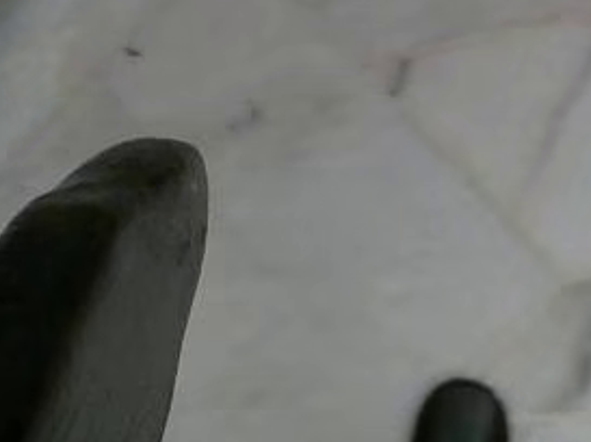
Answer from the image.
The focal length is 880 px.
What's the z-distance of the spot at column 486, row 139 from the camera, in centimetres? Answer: About 66 centimetres.
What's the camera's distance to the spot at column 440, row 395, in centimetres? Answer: The depth is 56 centimetres.
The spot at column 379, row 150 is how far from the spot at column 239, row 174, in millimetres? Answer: The distance is about 112 millimetres.
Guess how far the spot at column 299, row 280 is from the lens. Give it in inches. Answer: About 27 inches from the camera.
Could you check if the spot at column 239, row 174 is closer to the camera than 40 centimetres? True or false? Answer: false
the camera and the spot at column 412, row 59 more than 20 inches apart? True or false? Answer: true
